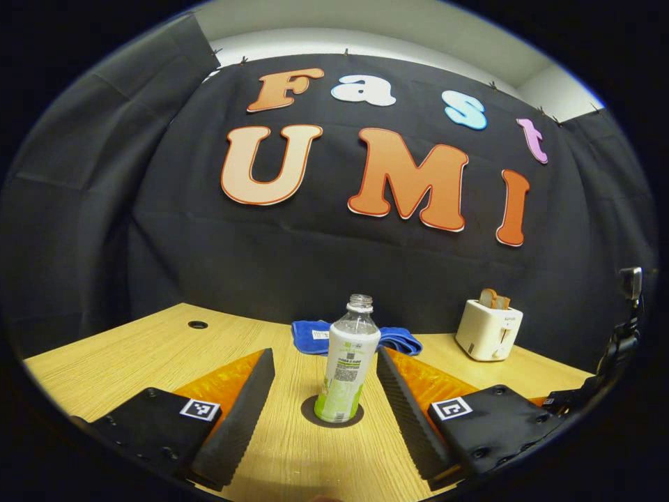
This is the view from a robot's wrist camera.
* **the bottle seen at (348,369)/the coaster seen at (308,413) farther from lens:** the coaster
* **camera depth of the surface at (286,263):** 23.9 in
* **distance camera to the surface at (223,383):** 3.6 in
